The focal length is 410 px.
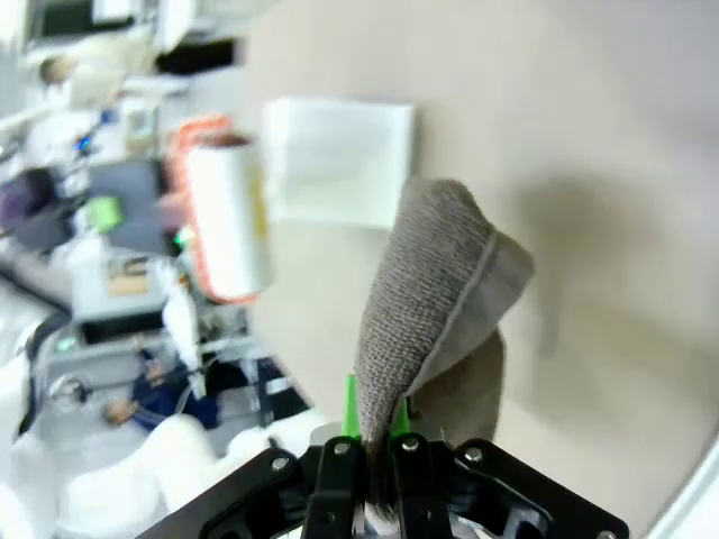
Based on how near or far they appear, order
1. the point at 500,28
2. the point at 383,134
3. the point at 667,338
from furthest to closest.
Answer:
the point at 383,134
the point at 500,28
the point at 667,338

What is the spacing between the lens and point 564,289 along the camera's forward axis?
0.237m

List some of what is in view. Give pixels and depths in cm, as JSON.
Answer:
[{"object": "cloth", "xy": [438, 292], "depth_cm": 11.9}]

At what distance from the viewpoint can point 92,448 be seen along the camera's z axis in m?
2.864

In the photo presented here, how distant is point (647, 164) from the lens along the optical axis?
0.177 m

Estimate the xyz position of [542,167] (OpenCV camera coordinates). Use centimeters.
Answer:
(11.5, -7.0, 23.7)

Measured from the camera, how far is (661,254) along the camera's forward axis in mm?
180

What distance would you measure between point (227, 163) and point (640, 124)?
0.241 meters

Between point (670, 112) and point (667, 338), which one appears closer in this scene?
point (670, 112)

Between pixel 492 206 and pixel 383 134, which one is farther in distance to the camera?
pixel 383 134

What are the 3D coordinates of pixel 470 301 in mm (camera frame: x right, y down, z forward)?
(33, 7, 122)

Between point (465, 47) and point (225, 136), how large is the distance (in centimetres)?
18.3

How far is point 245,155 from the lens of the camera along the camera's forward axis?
241 millimetres

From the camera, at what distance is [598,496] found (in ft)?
0.728

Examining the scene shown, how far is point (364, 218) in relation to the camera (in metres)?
0.351

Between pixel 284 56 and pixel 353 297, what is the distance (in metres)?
0.344

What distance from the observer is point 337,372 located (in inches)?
20.66

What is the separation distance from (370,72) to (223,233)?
0.222 metres
